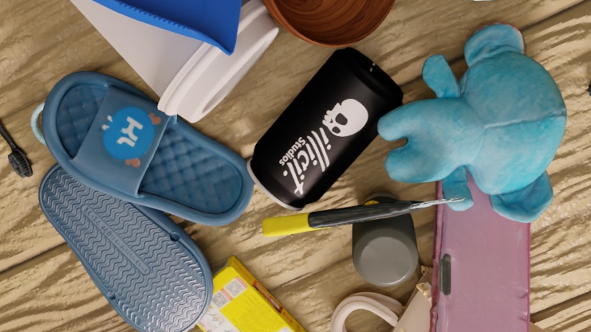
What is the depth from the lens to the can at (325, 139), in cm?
67.8
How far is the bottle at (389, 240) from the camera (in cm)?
69.1
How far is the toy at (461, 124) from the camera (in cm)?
66.1
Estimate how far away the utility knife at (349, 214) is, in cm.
64.9
